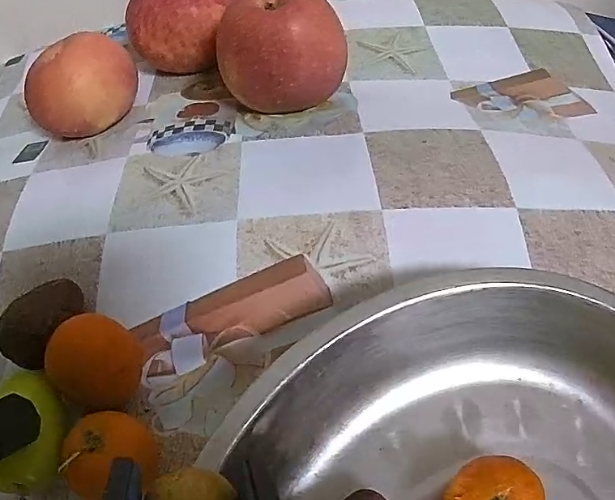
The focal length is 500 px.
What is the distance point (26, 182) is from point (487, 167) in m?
0.266

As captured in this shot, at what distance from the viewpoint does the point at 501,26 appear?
33.7cm

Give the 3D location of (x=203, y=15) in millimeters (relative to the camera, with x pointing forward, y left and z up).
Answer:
(297, 58, 156)

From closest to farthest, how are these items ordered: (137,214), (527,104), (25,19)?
(137,214)
(527,104)
(25,19)

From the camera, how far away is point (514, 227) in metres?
0.221

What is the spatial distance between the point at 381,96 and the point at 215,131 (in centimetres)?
10.4

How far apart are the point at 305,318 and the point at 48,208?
161 mm

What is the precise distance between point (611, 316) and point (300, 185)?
0.508 ft

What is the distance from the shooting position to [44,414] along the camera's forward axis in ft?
0.541

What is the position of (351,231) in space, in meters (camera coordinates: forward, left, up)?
(0.225, -0.020, 0.009)

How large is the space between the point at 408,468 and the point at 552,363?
73mm

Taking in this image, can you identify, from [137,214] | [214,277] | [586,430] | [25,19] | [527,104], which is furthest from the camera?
[25,19]

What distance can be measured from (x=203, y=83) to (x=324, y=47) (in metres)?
0.105

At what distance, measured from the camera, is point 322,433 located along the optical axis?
0.171 meters

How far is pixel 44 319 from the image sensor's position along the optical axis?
186mm

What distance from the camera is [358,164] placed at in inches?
9.95

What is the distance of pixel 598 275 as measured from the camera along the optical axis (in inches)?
8.13

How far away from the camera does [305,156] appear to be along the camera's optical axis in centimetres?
26.0

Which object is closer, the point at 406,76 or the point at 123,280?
the point at 123,280

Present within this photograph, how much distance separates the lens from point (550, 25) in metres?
0.336

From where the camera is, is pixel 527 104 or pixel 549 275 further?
pixel 527 104

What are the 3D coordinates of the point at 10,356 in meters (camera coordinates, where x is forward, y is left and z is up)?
(0.183, 0.127, -0.044)

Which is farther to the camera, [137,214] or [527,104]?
[527,104]
